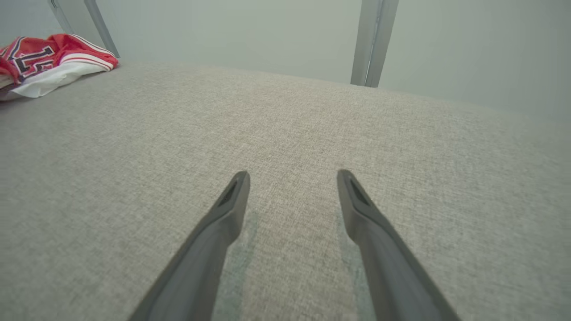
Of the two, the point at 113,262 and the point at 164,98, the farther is the point at 164,98.
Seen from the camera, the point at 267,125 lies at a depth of 185 mm.
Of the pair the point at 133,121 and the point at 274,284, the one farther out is the point at 133,121.
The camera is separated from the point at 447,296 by 87 mm.
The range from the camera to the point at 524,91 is 404 mm.
